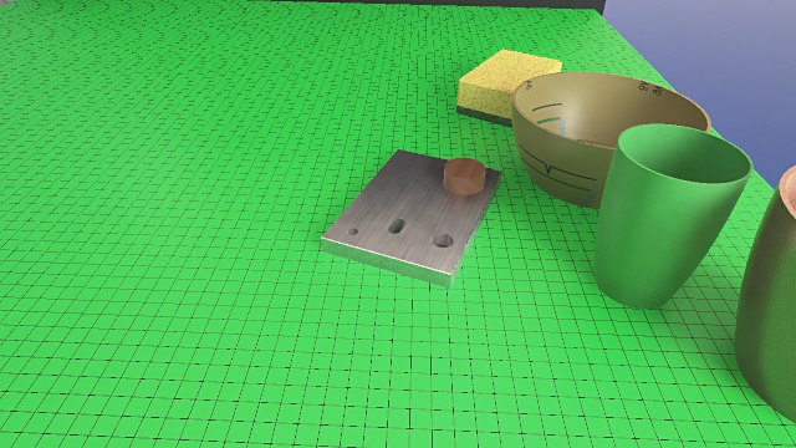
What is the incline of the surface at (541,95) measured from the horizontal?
roughly 79°
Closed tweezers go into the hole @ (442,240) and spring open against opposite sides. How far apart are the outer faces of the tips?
roughly 1.3 centimeters
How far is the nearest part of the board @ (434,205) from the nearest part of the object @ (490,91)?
roughly 8.8 centimeters
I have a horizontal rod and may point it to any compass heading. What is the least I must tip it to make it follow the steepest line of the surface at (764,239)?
roughly 86°
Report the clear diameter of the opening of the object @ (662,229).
roughly 5.3 centimeters
